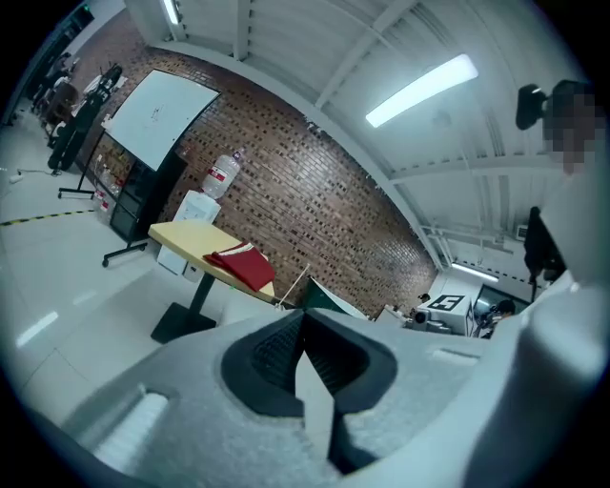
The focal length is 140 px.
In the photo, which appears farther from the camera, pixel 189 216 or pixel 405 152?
pixel 405 152

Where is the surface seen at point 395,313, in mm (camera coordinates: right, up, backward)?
(1892, -1532, -2539)

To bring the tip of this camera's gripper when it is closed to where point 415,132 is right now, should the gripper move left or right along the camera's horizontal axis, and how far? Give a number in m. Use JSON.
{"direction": "right", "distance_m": 1.403}

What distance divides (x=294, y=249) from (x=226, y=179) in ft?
3.854

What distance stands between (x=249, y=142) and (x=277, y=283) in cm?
188.3

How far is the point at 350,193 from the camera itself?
203.2 centimetres

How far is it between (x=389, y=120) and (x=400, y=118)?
165mm

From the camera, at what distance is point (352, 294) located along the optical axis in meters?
2.394

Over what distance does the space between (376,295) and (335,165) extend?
2508 mm

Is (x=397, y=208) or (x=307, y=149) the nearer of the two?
(x=307, y=149)

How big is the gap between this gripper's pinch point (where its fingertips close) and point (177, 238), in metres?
0.666

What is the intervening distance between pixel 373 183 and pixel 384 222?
71.1cm

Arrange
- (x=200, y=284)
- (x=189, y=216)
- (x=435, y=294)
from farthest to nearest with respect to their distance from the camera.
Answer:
(x=435, y=294) > (x=189, y=216) > (x=200, y=284)

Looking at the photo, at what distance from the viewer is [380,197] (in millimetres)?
2223

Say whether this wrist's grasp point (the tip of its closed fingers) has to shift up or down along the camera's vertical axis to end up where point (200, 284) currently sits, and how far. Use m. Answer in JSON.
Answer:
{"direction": "down", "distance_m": 0.227}

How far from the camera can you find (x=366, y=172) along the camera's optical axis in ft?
6.747

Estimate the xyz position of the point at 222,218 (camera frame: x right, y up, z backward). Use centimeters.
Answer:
(-98.4, 25.6, -159.1)

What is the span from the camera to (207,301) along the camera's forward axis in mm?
1203

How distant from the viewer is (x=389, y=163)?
211.6 cm

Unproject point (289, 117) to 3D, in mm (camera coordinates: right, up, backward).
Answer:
(-202, 1632, -1577)

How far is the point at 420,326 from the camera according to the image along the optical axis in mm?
168

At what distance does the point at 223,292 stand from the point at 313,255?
1.255 metres

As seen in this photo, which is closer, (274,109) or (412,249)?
(274,109)

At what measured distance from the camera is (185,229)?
62.2 centimetres

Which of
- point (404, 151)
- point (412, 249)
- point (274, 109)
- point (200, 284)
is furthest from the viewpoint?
point (412, 249)

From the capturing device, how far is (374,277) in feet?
8.192

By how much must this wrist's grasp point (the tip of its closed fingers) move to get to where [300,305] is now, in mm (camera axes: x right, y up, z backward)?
(-66, -959, -2001)
